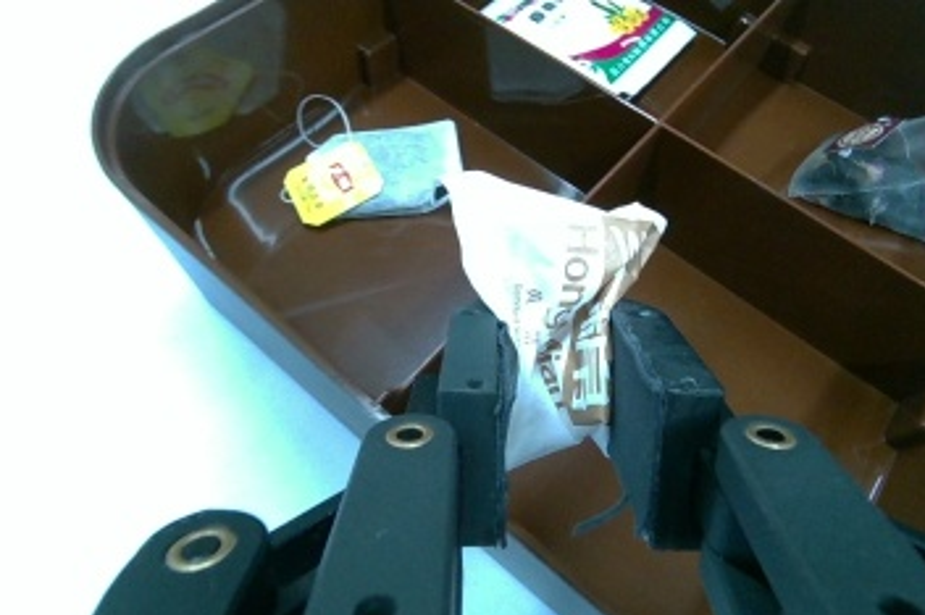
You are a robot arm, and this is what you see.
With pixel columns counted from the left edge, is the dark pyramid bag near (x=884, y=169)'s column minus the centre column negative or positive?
positive
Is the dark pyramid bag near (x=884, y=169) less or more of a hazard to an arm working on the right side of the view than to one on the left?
more
